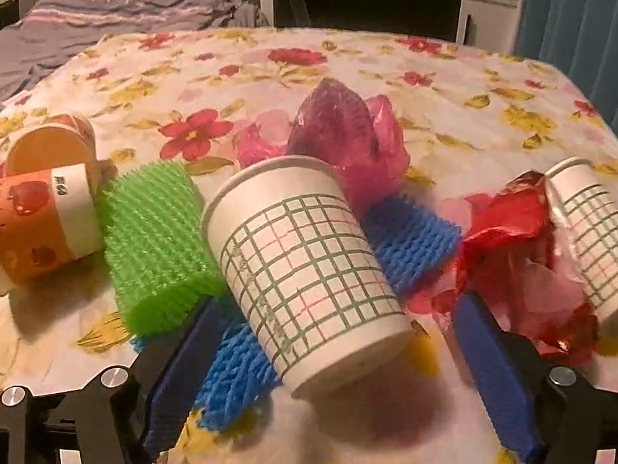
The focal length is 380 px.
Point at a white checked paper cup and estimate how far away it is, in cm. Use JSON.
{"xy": [299, 264], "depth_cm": 12.6}
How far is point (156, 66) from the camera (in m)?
0.453
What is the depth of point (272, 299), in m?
0.125
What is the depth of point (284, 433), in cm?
13.6
